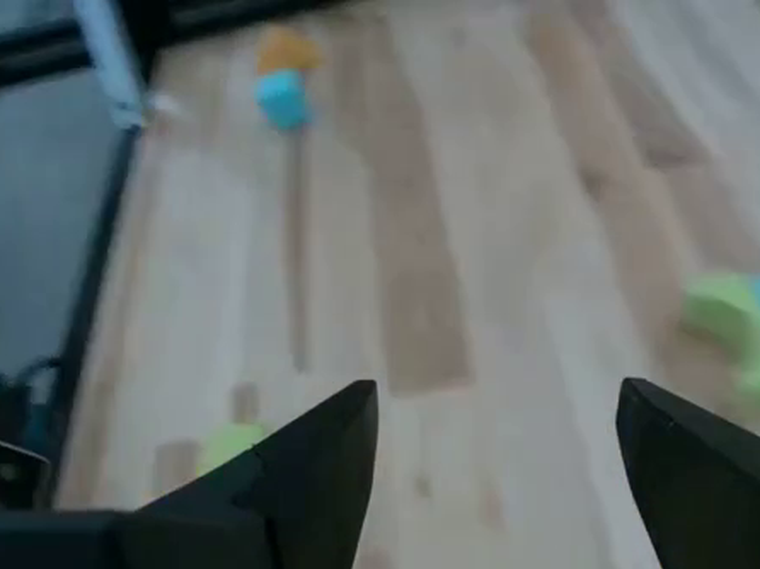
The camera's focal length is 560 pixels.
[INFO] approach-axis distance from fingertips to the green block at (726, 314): 15.1 cm
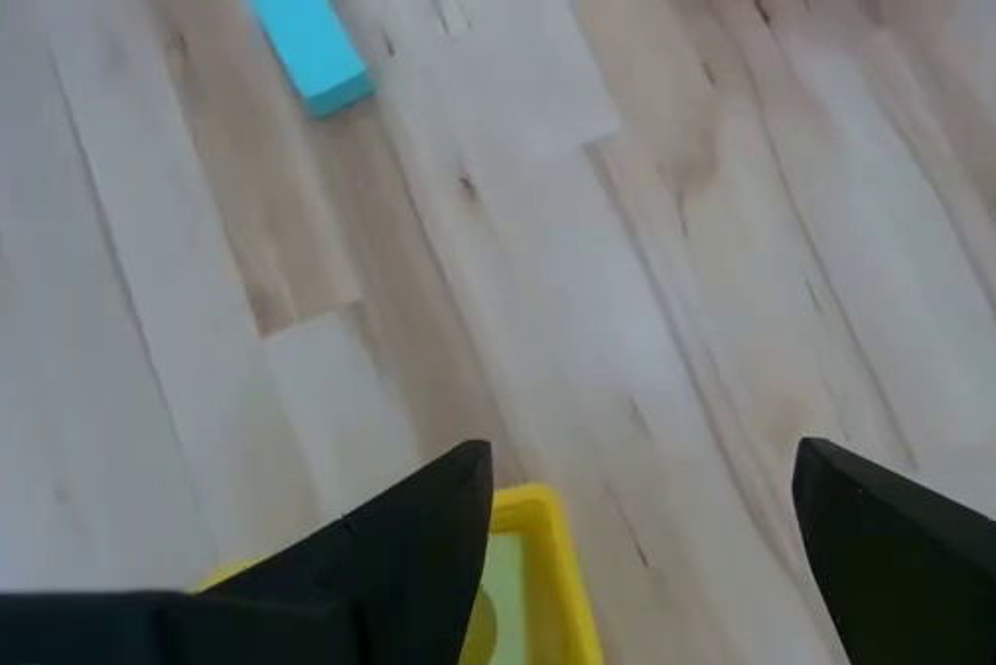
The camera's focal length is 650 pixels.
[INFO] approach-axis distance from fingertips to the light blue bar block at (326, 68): 19.5 cm
